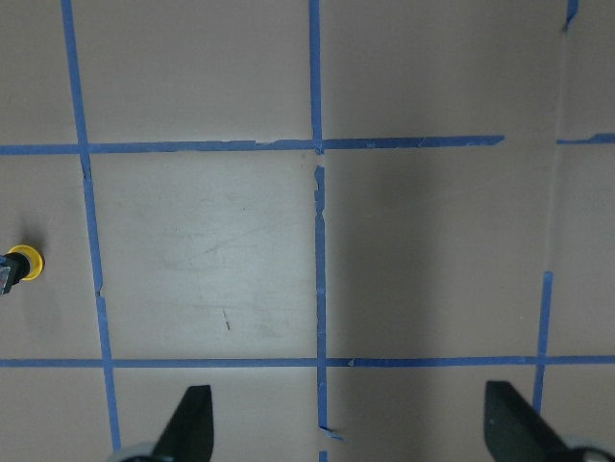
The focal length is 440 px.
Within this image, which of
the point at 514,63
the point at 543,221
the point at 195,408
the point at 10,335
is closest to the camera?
the point at 195,408

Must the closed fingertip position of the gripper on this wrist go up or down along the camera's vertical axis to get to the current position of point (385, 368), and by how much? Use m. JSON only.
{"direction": "down", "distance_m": 0.095}

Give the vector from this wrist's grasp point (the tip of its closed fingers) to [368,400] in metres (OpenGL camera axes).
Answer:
(0.053, -0.135, -0.345)

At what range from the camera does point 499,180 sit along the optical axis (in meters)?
0.448

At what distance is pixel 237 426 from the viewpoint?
0.517 metres

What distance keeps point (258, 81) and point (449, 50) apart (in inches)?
7.27

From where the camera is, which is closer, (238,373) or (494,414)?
(494,414)

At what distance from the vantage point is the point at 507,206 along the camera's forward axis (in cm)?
45.4

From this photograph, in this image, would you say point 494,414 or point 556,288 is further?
point 556,288

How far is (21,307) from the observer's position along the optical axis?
0.491 metres

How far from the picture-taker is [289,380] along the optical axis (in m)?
0.502

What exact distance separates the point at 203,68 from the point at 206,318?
0.852 feet

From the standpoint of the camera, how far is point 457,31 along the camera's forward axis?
16.51 inches

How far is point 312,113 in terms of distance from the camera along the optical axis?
439 mm

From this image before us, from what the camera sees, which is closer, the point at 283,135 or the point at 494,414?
the point at 494,414

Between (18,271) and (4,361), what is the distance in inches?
5.29

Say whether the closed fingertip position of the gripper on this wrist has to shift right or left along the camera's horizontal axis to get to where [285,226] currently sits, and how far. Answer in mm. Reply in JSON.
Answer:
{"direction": "left", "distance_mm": 39}

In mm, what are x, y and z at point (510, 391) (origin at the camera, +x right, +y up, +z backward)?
(61, -49, -135)

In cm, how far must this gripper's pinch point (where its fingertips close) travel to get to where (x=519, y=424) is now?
6.0

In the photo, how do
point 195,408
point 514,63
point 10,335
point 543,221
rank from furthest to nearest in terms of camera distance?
point 10,335, point 543,221, point 514,63, point 195,408

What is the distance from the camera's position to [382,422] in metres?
0.511

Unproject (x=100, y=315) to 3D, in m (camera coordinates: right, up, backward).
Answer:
(-0.234, -0.094, -0.491)

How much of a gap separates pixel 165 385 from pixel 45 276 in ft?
0.584

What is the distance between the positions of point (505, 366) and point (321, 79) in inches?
14.43

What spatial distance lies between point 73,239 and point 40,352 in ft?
0.470

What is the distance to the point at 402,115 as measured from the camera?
0.437 meters

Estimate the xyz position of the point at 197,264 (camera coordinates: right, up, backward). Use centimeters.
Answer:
(-12.2, -3.6, -47.5)
